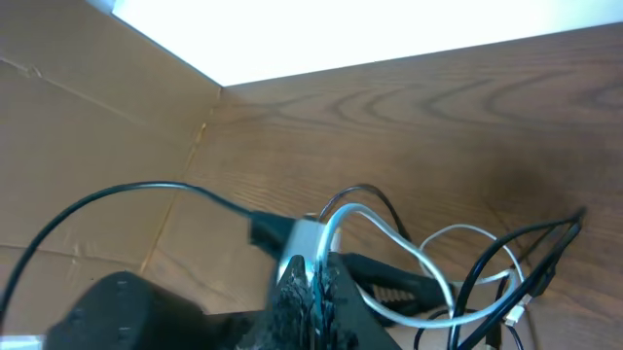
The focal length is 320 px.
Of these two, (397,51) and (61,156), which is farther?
(61,156)

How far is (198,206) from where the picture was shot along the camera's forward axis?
85.8 cm

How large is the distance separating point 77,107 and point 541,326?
986mm

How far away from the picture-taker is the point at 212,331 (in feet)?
0.642

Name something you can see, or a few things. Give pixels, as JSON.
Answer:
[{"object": "black cable", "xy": [555, 257]}, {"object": "white cable", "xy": [428, 262]}]

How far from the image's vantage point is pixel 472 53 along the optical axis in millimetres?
496

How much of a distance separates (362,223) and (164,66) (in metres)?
0.744

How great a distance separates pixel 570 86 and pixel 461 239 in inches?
9.30

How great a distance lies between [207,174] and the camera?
89.2 cm

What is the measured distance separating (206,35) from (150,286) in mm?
721

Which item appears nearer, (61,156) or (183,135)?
(61,156)

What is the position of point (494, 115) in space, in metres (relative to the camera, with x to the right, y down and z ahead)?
(0.261, -0.082, 0.441)

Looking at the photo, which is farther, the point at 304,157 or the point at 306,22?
the point at 304,157

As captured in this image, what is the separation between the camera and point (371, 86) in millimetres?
611

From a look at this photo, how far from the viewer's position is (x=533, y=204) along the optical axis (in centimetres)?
37.3

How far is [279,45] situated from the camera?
687 mm

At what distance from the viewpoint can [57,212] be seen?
2.532 feet

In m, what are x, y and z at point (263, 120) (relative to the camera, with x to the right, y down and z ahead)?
(-0.115, -0.137, 0.808)
